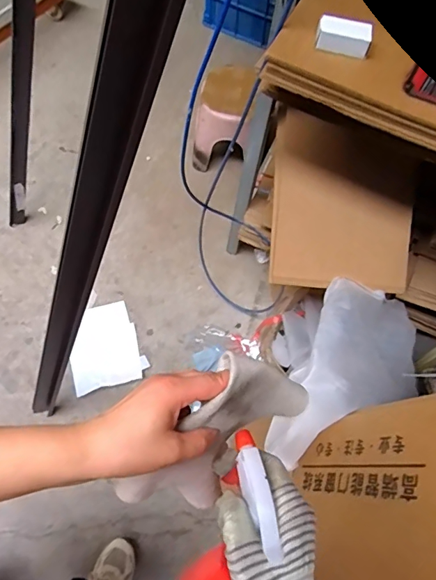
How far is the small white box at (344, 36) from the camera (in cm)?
72.2
